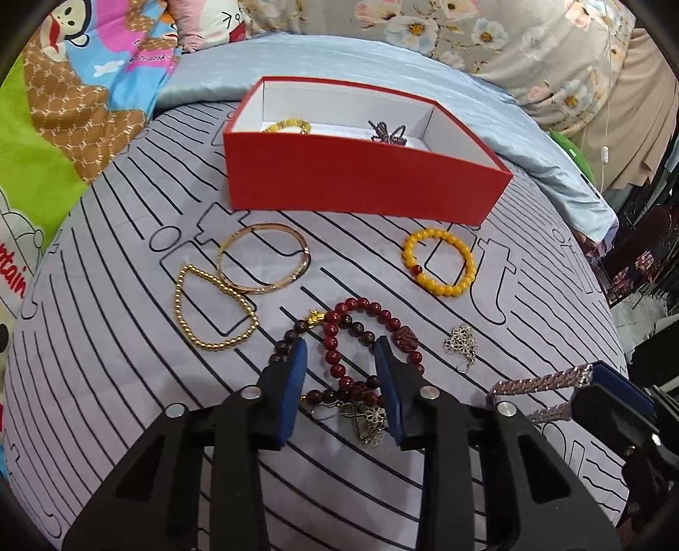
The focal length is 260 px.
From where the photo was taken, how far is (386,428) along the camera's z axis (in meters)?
0.118

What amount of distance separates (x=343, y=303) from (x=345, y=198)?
0.276 ft

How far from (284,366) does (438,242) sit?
0.525 feet

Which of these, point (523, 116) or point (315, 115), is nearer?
point (315, 115)

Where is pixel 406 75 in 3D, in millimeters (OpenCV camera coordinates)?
(168, -504, 501)

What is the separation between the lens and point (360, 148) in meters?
0.151

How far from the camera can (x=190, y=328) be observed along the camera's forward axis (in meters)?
0.129

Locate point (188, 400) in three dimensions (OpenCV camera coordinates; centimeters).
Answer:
(-7.9, 6.5, 10.8)

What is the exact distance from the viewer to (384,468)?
107 mm

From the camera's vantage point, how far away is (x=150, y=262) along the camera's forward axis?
0.475 feet

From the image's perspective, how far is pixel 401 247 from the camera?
19.0cm

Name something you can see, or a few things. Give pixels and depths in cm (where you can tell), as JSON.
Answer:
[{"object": "red bead bracelets", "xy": [360, 335]}, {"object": "yellow bead bracelet", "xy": [439, 266]}, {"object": "red box", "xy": [364, 186], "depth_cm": 17.9}, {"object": "gold bangle", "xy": [263, 263]}, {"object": "gold bead chain", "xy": [212, 313]}, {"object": "silver flower charm", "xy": [460, 345], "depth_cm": 15.4}]

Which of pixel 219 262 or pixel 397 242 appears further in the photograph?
pixel 397 242

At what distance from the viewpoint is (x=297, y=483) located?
0.096m

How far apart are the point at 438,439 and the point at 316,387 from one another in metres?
0.083

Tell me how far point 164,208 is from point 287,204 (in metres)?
0.106

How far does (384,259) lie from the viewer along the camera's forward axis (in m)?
0.182

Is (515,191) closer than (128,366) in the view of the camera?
No
